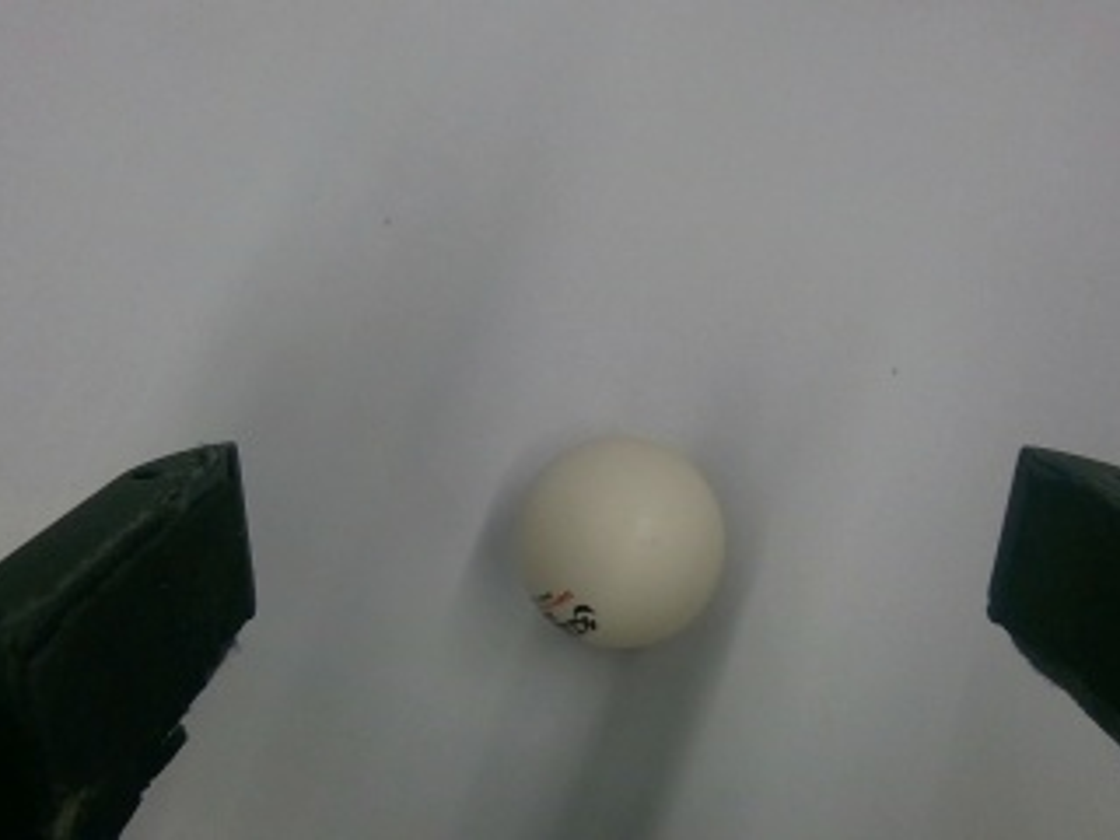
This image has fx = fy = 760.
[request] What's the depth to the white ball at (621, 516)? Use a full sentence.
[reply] Looking through the camera, the white ball at (621, 516) is about 13.4 centimetres away.
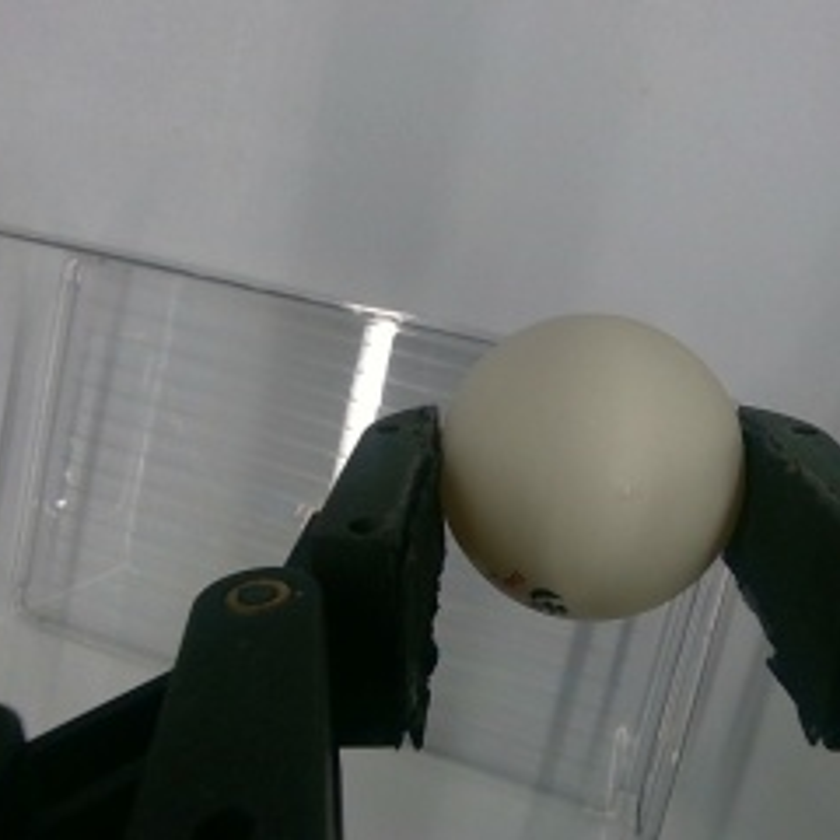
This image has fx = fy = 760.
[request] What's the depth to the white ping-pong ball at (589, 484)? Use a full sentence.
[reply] Looking through the camera, the white ping-pong ball at (589, 484) is about 7.6 centimetres away.
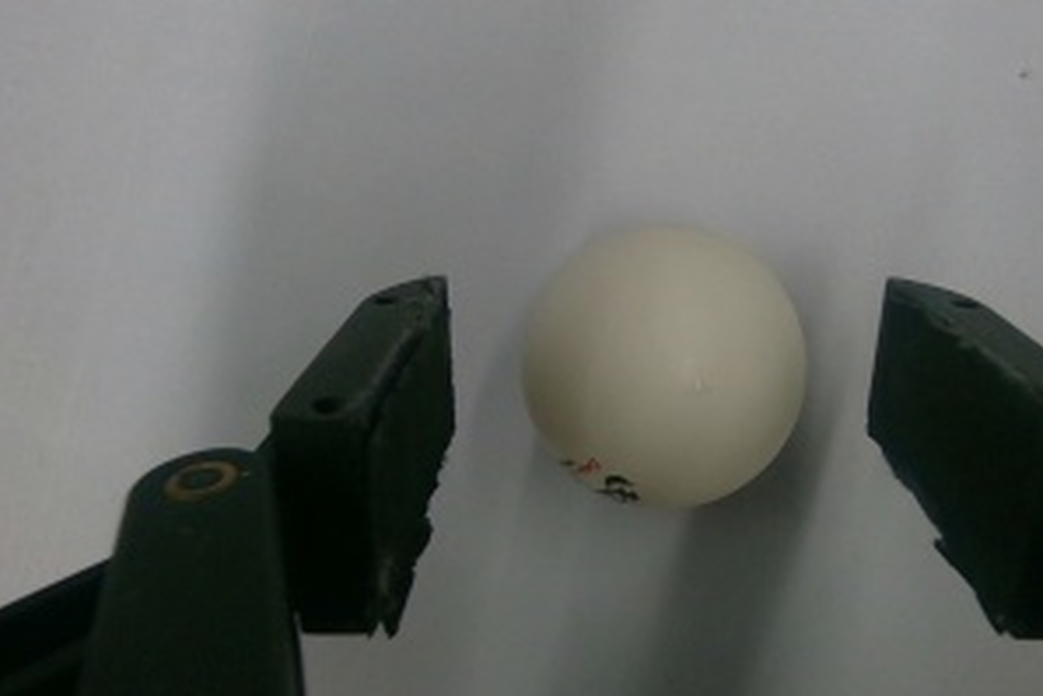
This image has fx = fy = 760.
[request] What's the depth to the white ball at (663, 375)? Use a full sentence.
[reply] Looking through the camera, the white ball at (663, 375) is about 9.5 centimetres away.
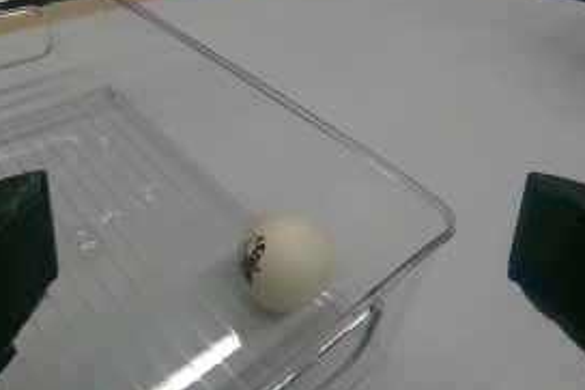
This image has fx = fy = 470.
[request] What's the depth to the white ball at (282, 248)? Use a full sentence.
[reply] Looking through the camera, the white ball at (282, 248) is about 18.3 centimetres away.
